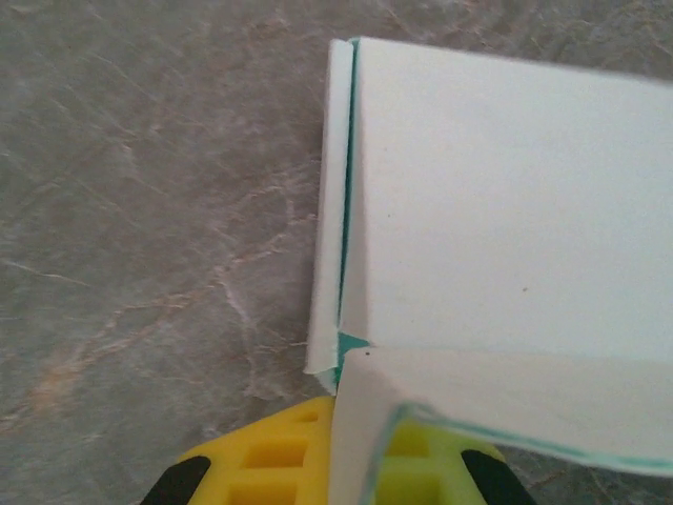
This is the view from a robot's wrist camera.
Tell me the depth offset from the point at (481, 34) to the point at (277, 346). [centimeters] -4 centimeters.
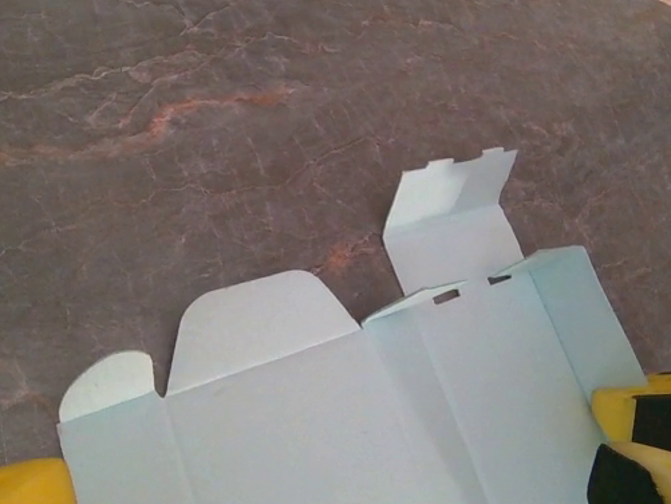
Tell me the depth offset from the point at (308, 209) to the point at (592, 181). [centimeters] 13 centimeters.
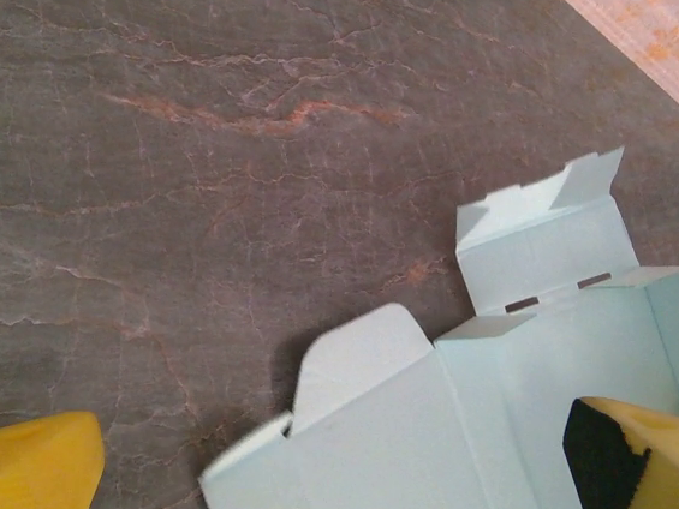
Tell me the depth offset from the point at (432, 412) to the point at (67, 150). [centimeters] -7 centimeters.
